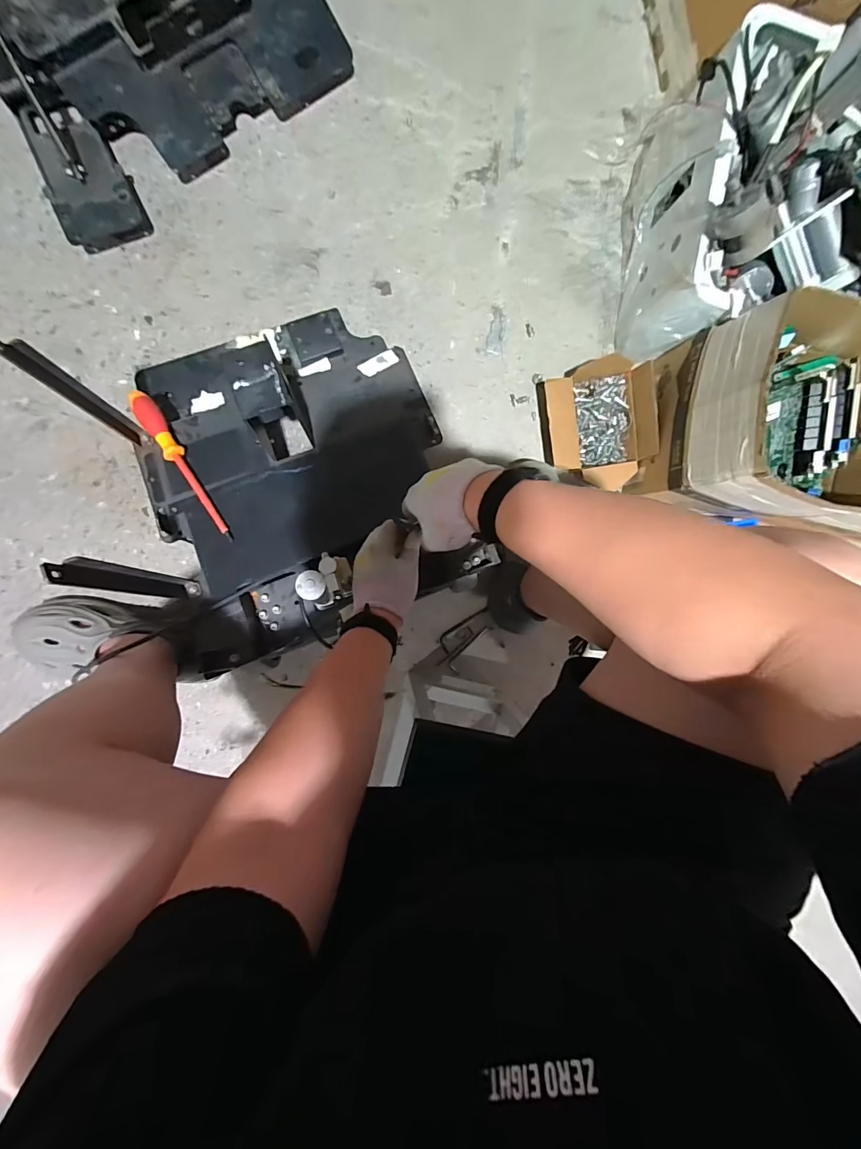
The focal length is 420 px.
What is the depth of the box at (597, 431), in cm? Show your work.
Edges: (613, 354), (613, 491)
Real span across the view: about 24.7 cm
Span in the image = 491 - 354 = 137 px
Depth = focal length * real span / span in the image = 420 * 24.7 / 137 = 75.7 cm
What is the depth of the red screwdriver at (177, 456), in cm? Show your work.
Edges: (132, 391), (230, 537)
Real span across the view: about 25.6 cm
Span in the image = sqrt((230 - 132)^2 + (537 - 391)^2) = 176 px
Depth = focal length * real span / span in the image = 420 * 25.6 / 176 = 61.1 cm
